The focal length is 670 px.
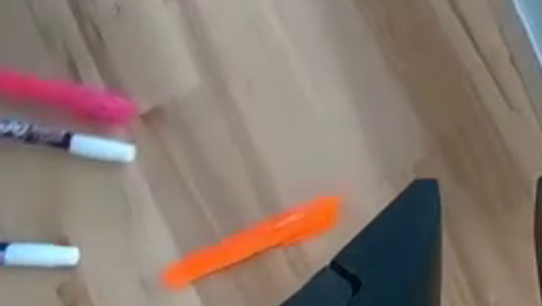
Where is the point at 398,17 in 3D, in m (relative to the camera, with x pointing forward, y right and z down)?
(0.341, 0.066, -0.070)

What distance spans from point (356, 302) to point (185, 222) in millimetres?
282

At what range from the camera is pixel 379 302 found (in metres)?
0.07

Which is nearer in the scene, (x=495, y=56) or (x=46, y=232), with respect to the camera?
(x=495, y=56)

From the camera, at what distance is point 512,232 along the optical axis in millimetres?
315

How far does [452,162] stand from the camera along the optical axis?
0.33 meters

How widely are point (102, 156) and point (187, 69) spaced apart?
0.189 feet

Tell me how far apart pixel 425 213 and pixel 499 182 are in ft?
0.82

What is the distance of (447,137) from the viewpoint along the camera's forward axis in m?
0.33

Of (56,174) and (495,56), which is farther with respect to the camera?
(56,174)

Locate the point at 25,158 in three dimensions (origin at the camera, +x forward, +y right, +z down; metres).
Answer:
(0.363, -0.115, 0.001)

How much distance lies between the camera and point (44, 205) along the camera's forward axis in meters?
0.36

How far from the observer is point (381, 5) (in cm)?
34.4

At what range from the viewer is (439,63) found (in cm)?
33.4

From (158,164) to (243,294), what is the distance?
7.6cm

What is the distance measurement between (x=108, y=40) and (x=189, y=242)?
11.2 centimetres

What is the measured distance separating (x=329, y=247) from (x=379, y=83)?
84 millimetres

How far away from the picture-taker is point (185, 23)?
14.19 inches

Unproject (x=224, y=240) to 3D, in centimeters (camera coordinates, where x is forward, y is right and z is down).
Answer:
(33.8, -2.0, 4.1)

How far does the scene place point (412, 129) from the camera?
33.2 cm
